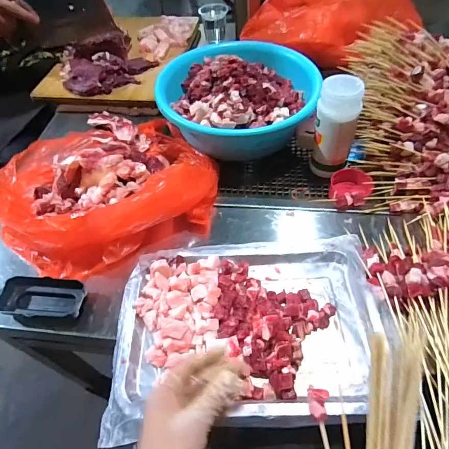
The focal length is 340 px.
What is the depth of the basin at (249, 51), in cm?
64.8
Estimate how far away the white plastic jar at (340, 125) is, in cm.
54.1
